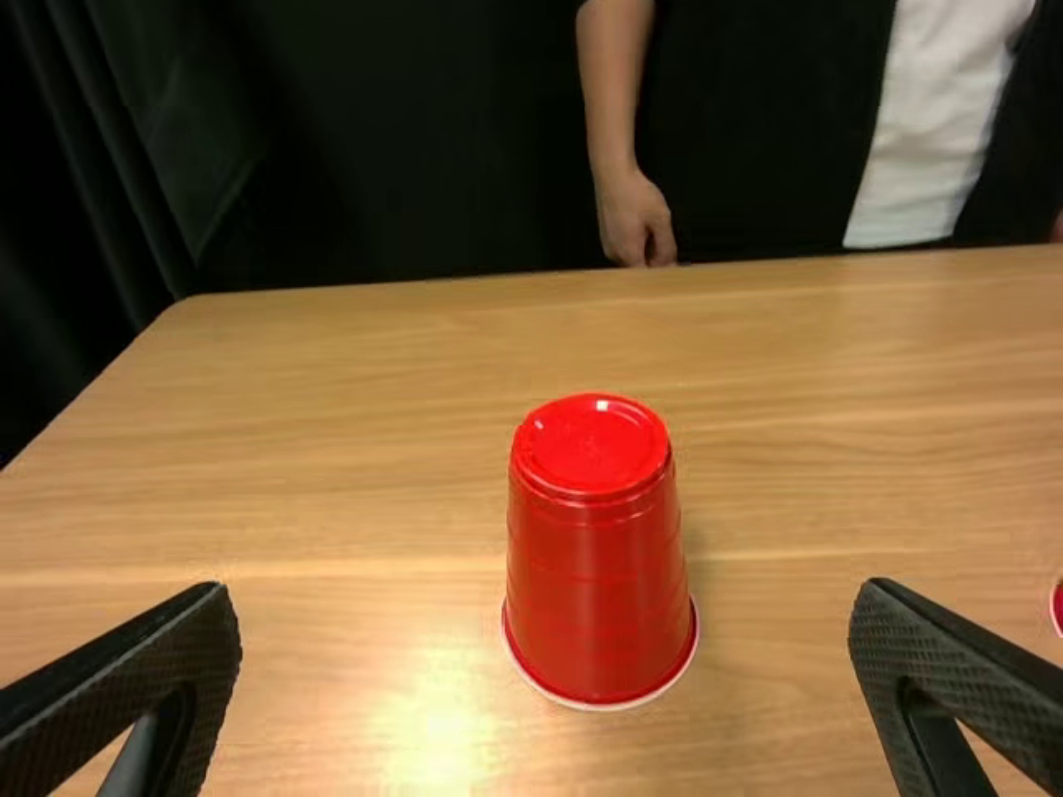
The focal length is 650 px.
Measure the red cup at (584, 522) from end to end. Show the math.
Actual span ≈ 13.6 cm
Edges: (566, 397), (612, 707)
Span in the image = √((612 − 566)² + (707 − 397)²) = 313 px
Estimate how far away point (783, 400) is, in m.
0.44
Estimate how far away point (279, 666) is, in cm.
30.8
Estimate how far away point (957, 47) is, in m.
0.55
